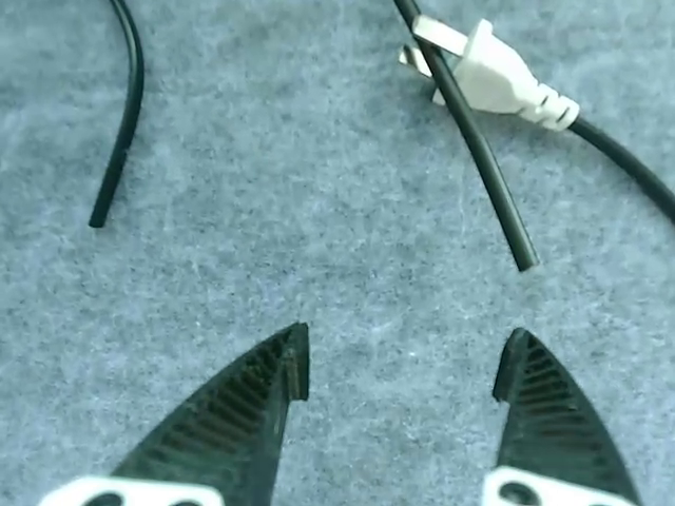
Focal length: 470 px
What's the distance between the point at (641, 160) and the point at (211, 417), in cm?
Roughly 14 centimetres in a straight line.
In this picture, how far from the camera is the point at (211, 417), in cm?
9 centimetres.
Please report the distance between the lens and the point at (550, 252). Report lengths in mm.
It's roughly 147 millimetres from the lens.
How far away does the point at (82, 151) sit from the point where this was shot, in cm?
Approximately 15 centimetres.
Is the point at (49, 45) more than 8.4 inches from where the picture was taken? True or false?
false
